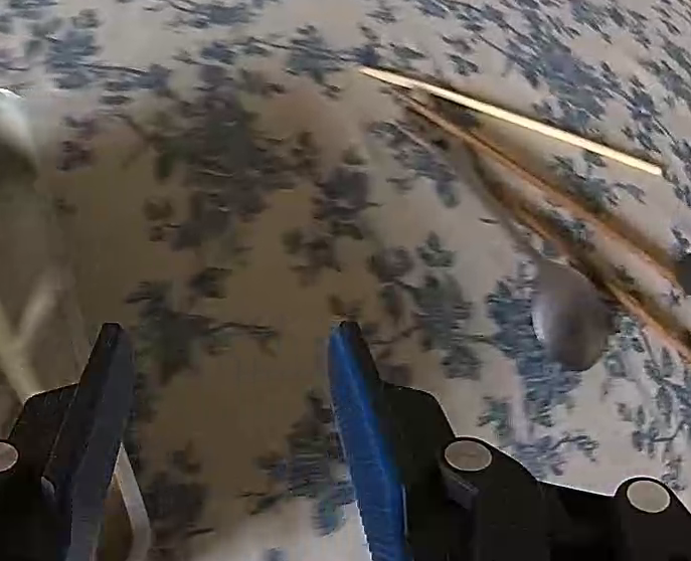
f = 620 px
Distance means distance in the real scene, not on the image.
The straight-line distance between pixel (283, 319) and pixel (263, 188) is 66 millimetres.
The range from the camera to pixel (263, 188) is 285 millimetres.
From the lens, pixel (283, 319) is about 257 millimetres away.
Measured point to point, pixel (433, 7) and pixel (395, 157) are 137 millimetres apart.
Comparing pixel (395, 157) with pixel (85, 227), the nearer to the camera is pixel (85, 227).
